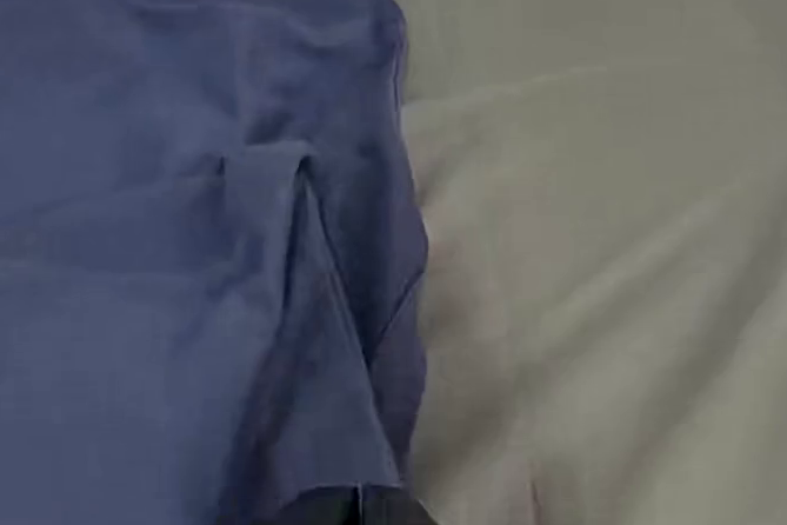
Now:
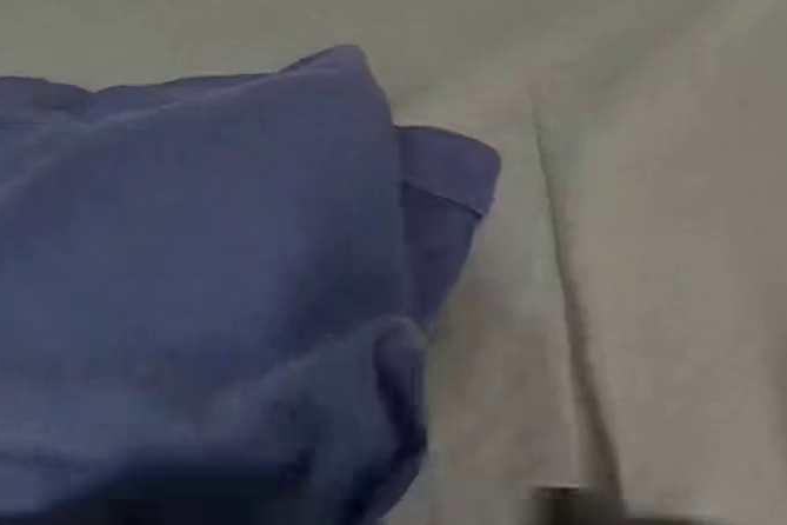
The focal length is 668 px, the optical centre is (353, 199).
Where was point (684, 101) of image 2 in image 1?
[712, 473]
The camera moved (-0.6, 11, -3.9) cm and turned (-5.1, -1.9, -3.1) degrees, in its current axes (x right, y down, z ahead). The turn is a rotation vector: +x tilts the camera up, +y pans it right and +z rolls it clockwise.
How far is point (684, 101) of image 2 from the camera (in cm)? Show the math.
In image 1: (712, 473)
Lens distortion: too large to triangulate
Estimated depth ≈ 21.9 cm
